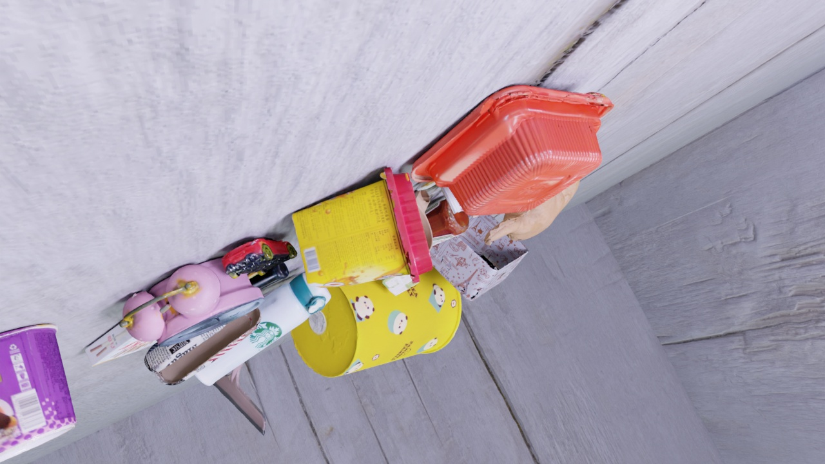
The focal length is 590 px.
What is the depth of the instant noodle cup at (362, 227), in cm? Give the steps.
Edges: (295, 232), (430, 232)
Real size across the line of sight ≈ 14.0 cm
Apparent size = 430 − 295 = 135 px
Depth = focal length × real size ÷ apparent size = 590 × 14.0 ÷ 135 = 61.2 cm
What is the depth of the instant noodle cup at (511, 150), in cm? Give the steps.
Edges: (453, 196), (604, 95)
Real size across the line of sight ≈ 18.8 cm
Apparent size = √((604 − 453)² + (196 − 95)²) = 182 px
Depth = focal length × real size ÷ apparent size = 590 × 18.8 ÷ 182 = 60.9 cm
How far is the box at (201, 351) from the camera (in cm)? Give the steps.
Edges: (145, 363), (259, 321)
Real size across the line of sight ≈ 16.8 cm
Apparent size = √((259 − 145)² + (363 − 321)²) = 121 px
Depth = focal length × real size ÷ apparent size = 590 × 16.8 ÷ 121 = 81.9 cm
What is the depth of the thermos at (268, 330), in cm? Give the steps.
Edges: (196, 377), (323, 287)
Real size across the line of sight ≈ 23.5 cm
Apparent size = √((323 − 196)² + (377 − 287)²) = 156 px
Depth = focal length × real size ÷ apparent size = 590 × 23.5 ÷ 156 = 88.9 cm
